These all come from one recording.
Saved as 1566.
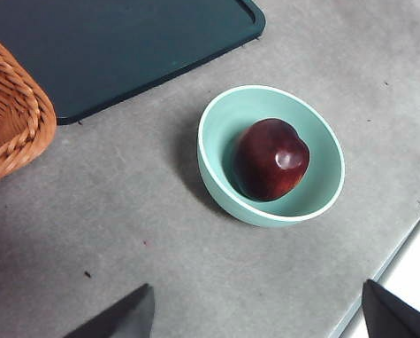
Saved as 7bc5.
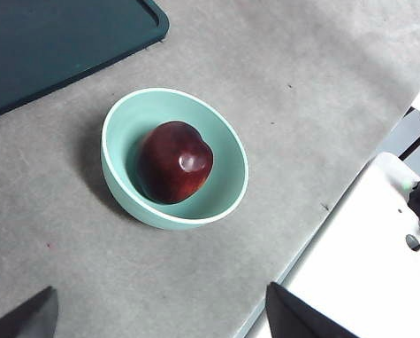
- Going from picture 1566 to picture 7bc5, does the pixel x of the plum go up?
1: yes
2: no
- 2
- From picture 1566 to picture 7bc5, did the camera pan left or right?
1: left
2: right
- 2
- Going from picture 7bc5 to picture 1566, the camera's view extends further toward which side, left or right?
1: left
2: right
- 1
